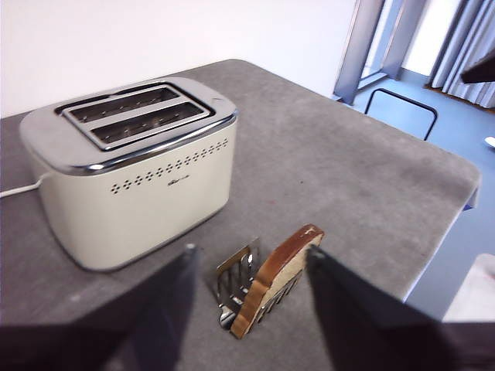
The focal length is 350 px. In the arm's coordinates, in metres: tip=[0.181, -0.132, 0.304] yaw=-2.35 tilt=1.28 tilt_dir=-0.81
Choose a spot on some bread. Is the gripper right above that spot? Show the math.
Bread: pixel (278, 270)
Spot straight below the gripper: below the image
Offset right in the image ≈ 0.040 m
Offset up in the image ≈ 0.130 m
Image right, in the arm's axes = (cos(yaw), sin(yaw)) = (cos(-2.35), sin(-2.35)) = (-0.703, -0.711)
Image up, in the arm's axes = (-sin(yaw), cos(yaw)) = (0.711, -0.703)
Move = offset right × image right + offset up × image up = 0.040 × (-0.703, -0.711) + 0.130 × (0.711, -0.703) = (0.064, -0.120) m
Goal = tip + move = (0.181, -0.132) + (0.064, -0.120) = (0.245, -0.252) m
Distance to move = √(0.064² + (-0.120)²) = 0.136 m
Lined up (within 0.02 m)? 0.136 ≥ 0.02, so no
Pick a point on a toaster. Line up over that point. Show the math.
Toaster: pixel (131, 182)
Spot straight below the gripper: below the image
Offset right in the image ≈ -0.120 m
Offset up in the image ≈ 0.221 m
Image right, in the arm's axes = (cos(yaw), sin(yaw)) = (cos(-2.35), sin(-2.35)) = (-0.703, -0.711)
Image up, in the arm's axes = (-sin(yaw), cos(yaw)) = (0.711, -0.703)
Move = offset right × image right + offset up × image up = -0.120 × (-0.703, -0.711) + 0.221 × (0.711, -0.703) = (0.241, -0.070) m
Goal = tip + move = (0.181, -0.132) + (0.241, -0.070) = (0.422, -0.202) m
Distance to move = √(0.241² + (-0.070)²) = 0.251 m
Lined up to begin with (within 0.02 m)? 0.251 ≥ 0.02, so no
